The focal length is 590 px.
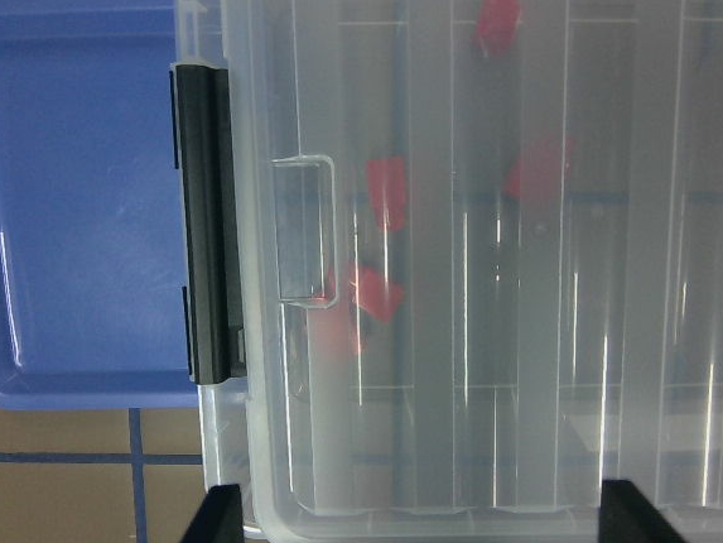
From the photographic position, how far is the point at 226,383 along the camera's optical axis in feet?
1.124

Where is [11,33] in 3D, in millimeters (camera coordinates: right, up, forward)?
(-278, 189, 472)

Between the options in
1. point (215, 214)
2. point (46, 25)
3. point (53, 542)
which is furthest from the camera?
point (53, 542)

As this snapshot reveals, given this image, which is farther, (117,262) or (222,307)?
(117,262)

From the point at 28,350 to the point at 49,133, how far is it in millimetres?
189

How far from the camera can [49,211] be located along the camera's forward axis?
50.0 cm

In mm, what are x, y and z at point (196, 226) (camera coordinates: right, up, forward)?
(-90, 24, 322)

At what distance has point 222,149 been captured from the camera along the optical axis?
32.4 cm

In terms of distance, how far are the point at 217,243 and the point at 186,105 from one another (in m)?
0.075

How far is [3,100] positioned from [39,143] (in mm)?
44

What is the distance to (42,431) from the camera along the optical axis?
1.744ft

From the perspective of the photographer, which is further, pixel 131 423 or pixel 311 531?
pixel 131 423

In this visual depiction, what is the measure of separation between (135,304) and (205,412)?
20.6cm

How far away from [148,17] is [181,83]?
0.185 meters

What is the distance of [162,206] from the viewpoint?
0.497 m

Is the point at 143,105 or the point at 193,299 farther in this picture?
the point at 143,105

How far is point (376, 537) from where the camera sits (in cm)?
32.6

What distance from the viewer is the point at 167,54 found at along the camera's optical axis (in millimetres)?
479

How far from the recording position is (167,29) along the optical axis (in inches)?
18.54

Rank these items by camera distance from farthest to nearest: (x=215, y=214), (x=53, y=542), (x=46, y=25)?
(x=53, y=542) > (x=46, y=25) > (x=215, y=214)

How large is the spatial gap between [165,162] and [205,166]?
19.1cm

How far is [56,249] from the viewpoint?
505 mm

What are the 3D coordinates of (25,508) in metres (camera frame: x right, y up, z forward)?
(-0.313, -0.221, 0.544)
